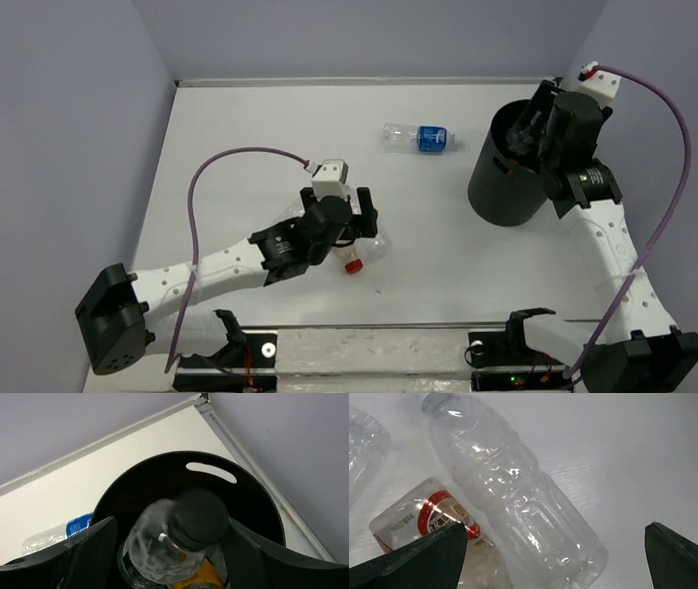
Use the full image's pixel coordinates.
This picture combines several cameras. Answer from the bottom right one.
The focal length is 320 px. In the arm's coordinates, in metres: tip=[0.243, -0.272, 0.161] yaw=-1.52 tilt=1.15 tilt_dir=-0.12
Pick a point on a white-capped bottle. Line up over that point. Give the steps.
White-capped bottle: at (512, 502)
Where the gripper would land: (510, 546)
Gap right in the image ≈ -0.002 m
Gap up in the image ≈ 0.032 m
Image right, in the arm's axes = (cos(yaw), sin(yaw)) = (cos(-1.52), sin(-1.52)) = (0.051, -0.999)
Image up, in the arm's axes = (-sin(yaw), cos(yaw)) = (0.999, 0.051)
Move = gap right × image right + gap up × image up = -0.002 × (0.051, -0.999) + 0.032 × (0.999, 0.051) = (0.032, 0.004) m
New position = tip + move = (0.243, -0.272) + (0.032, 0.004) = (0.275, -0.268) m
Length of the move = √(0.032² + 0.004²) = 0.032 m
Lined up before moving (within 0.02 m)? 0.032 ≥ 0.02, so no
